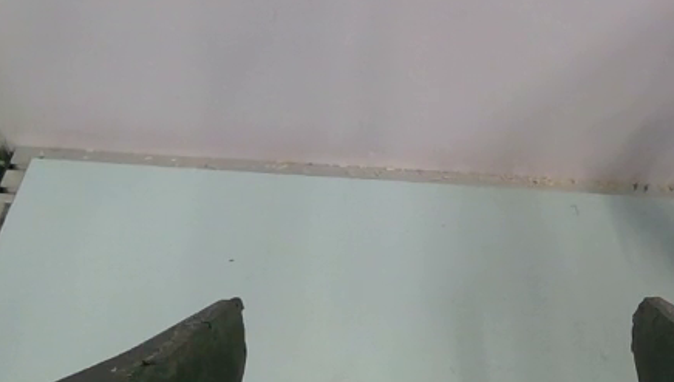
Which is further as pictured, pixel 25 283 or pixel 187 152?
pixel 187 152

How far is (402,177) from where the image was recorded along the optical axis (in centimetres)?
68.8

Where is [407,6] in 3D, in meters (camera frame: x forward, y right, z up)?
(0.560, 0.060, 0.153)

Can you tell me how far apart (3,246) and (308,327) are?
26.4cm

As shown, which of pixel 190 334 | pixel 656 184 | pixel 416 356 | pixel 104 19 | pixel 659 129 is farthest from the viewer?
pixel 656 184

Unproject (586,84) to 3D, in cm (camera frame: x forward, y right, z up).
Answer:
(61.0, 23.7, 10.2)

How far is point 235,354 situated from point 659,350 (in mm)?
88

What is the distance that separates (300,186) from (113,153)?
183 mm

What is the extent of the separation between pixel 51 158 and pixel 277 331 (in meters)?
0.29

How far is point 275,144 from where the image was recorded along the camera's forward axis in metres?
0.68

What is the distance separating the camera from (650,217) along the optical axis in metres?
0.66

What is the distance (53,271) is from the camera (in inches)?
23.15

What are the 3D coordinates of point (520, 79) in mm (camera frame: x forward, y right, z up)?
(610, 171, 104)

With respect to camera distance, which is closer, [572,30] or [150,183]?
[572,30]

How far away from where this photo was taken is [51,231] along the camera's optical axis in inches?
24.25

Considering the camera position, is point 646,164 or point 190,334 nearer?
point 190,334

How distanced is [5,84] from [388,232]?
1.187ft

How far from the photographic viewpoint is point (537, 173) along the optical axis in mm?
700

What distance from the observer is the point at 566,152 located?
675mm

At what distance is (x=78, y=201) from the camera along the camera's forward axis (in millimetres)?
640

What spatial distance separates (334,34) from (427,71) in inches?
3.56

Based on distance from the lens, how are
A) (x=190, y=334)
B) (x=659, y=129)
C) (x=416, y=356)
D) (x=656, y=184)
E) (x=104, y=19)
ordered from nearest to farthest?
1. (x=190, y=334)
2. (x=416, y=356)
3. (x=104, y=19)
4. (x=659, y=129)
5. (x=656, y=184)

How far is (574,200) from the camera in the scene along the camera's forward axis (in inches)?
26.48
